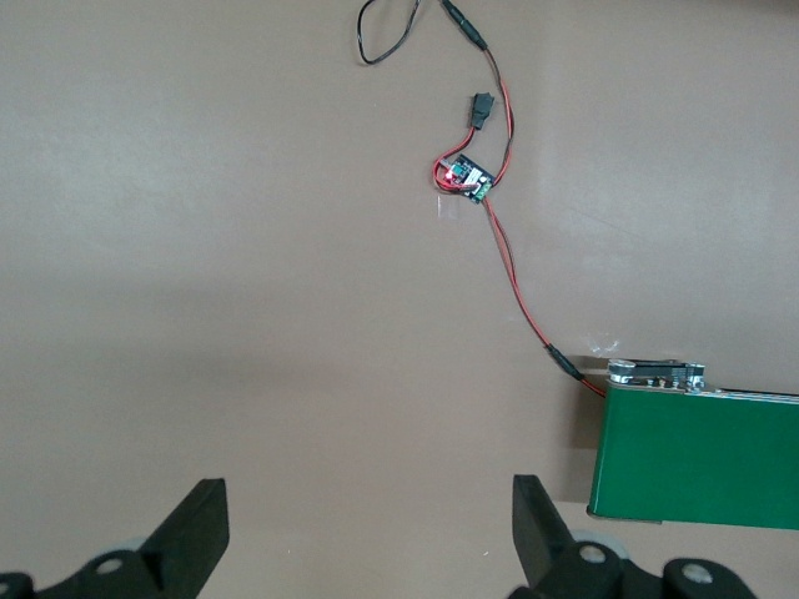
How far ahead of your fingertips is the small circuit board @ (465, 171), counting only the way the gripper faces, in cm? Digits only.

39.6

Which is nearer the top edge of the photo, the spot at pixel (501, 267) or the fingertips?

the spot at pixel (501, 267)

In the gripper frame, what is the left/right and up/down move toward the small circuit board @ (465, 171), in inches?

right by 3.1, up by 7.0

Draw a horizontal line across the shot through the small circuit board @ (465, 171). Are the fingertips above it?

no

